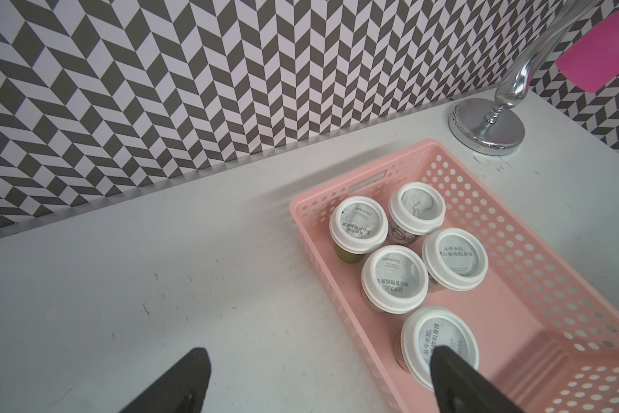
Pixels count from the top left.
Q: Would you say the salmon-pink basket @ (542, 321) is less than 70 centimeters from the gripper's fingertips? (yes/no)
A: yes
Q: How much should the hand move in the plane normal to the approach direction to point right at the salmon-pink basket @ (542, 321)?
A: 31.2 centimeters to the right, 16.2 centimeters down
